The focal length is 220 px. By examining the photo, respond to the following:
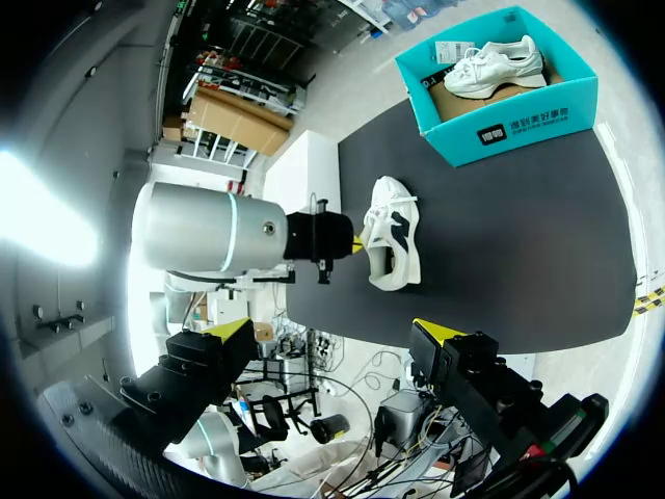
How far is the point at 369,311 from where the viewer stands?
59.4 centimetres

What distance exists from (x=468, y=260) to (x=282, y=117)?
3.671 m

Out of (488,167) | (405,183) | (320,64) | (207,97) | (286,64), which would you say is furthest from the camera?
(286,64)

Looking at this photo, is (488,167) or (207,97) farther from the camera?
(207,97)

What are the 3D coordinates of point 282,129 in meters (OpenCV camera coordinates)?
(-0.877, -1.948, 3.258)

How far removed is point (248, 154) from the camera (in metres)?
4.512

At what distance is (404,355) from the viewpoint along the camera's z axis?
3.958 ft

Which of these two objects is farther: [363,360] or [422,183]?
[363,360]

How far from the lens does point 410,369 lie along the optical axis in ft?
3.465

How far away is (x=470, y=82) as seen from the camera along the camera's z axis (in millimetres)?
328

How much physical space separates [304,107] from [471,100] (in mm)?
3280

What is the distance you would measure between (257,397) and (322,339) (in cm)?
124.4

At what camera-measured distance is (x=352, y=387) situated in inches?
61.85

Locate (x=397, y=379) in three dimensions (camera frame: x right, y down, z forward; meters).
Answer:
(0.422, 0.900, 1.231)

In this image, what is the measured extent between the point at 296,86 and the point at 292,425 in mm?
5060

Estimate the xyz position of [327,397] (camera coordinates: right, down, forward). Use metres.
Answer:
(-0.064, 1.498, 1.792)

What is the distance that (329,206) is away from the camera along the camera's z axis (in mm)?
709

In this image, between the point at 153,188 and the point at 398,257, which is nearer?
the point at 153,188

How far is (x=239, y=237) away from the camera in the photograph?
22.0 centimetres

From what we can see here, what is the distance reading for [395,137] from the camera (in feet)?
1.901

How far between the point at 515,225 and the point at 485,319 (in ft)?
0.645

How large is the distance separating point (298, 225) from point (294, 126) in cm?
348.1

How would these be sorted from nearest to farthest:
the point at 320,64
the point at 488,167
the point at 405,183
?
the point at 488,167
the point at 405,183
the point at 320,64
